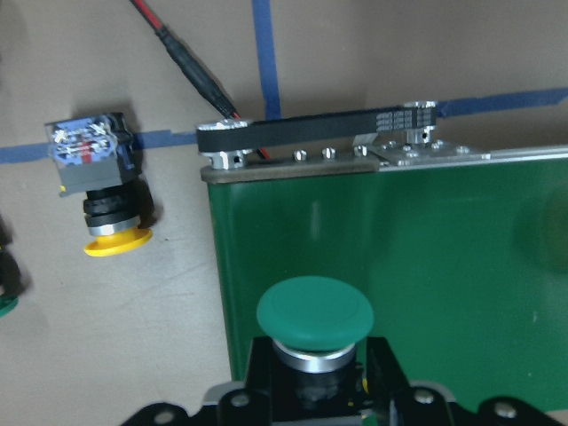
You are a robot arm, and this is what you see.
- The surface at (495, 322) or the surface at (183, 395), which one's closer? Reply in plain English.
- The surface at (495, 322) is the nearer one.
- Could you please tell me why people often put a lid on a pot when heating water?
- A lid keeps the heat in, so the water boils sooner.
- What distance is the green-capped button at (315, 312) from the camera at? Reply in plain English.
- 13.5 centimetres or so.
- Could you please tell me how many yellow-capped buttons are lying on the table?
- Just one.
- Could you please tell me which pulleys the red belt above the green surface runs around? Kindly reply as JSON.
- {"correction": "The belt is black, not red.", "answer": "It runs around two silver-coloured metal pulleys."}
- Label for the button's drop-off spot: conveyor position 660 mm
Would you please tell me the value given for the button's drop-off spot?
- The value given for the drop-off spot is 660 mm.
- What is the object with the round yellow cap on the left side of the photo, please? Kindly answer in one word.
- Button
